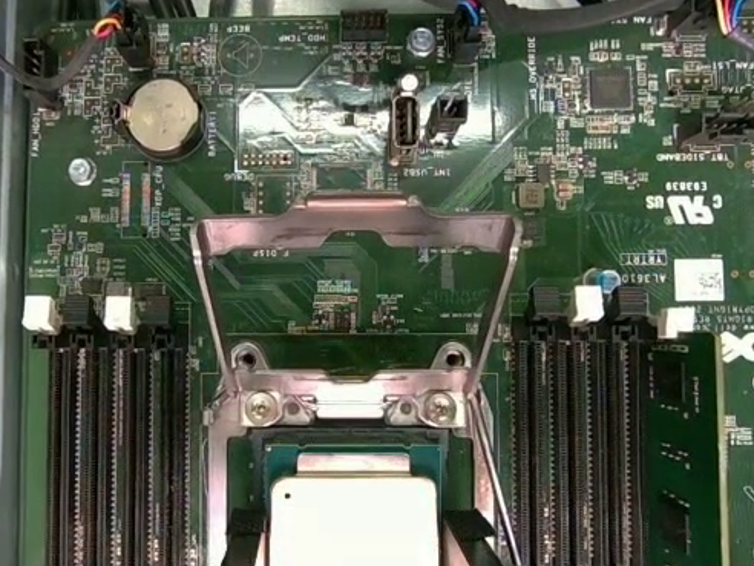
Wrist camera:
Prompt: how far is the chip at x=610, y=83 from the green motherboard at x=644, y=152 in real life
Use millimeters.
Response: Just about 21 mm.

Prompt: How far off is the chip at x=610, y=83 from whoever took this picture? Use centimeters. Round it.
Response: It's roughly 17 cm from the lens.

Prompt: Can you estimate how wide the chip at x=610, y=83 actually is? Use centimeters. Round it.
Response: 1 cm, roughly.

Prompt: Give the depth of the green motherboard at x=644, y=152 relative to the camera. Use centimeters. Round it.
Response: 16 cm.

